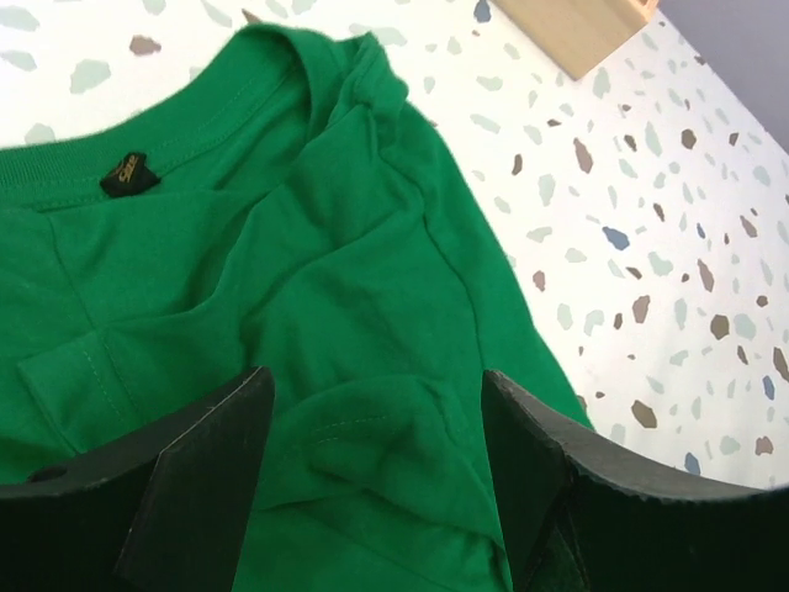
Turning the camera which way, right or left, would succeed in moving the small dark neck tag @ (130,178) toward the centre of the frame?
Left
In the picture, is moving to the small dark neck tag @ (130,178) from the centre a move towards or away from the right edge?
Away from
